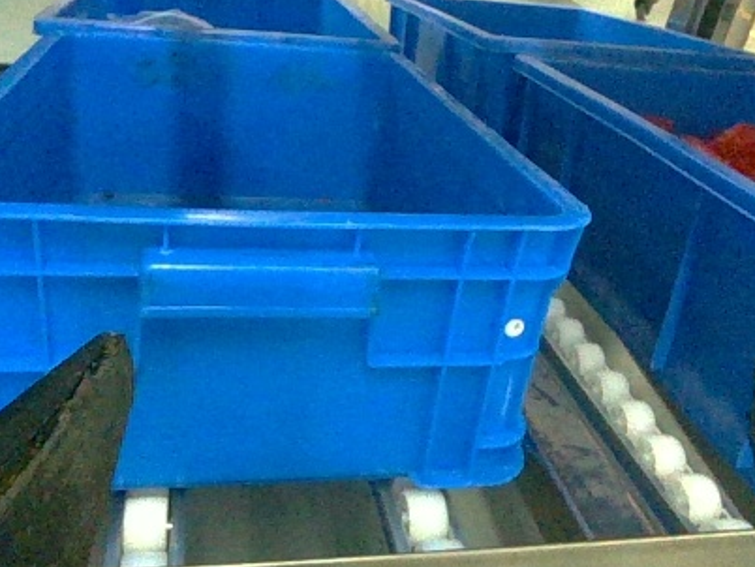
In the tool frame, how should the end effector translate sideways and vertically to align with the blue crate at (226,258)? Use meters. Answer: left by 0.062 m / down by 0.103 m
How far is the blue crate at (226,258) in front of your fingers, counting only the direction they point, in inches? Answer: 7.6 in
